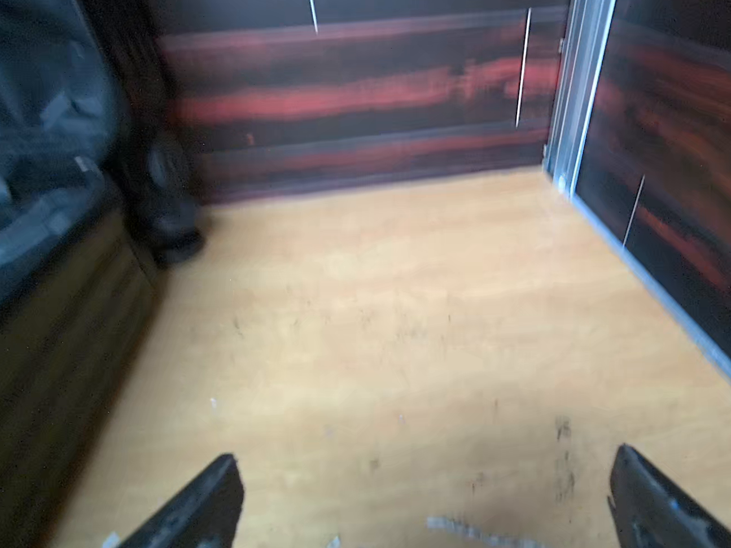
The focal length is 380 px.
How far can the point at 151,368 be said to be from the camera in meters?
0.293

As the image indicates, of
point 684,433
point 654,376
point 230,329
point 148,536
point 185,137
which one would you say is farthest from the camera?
point 185,137

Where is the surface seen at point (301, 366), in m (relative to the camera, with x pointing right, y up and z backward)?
(-0.042, -0.060, -0.277)

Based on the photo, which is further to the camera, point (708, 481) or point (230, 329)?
point (230, 329)

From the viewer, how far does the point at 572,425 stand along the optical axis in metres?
0.219

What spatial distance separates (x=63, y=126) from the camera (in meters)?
0.340

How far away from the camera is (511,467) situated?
0.207 m

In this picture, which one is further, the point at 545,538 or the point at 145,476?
the point at 145,476

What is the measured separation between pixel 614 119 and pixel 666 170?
7.9cm

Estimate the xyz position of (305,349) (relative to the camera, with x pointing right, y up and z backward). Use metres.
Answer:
(-0.041, -0.051, -0.288)

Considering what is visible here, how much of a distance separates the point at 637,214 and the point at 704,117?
0.328ft

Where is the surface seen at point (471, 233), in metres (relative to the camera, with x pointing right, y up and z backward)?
(0.110, 0.039, -0.378)

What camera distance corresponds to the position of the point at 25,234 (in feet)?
0.969

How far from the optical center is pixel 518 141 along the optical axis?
1.503 feet

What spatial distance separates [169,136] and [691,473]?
1.597 feet

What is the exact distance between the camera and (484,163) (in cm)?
47.1

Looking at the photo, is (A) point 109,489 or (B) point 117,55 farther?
(B) point 117,55

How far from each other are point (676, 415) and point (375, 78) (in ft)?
1.268

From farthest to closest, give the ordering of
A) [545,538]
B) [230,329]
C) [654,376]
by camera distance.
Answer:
[230,329] → [654,376] → [545,538]

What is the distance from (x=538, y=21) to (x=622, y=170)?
0.178 m

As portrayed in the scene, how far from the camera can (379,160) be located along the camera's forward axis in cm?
46.4

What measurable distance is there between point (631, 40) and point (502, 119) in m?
0.150

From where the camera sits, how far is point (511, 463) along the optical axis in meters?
0.208
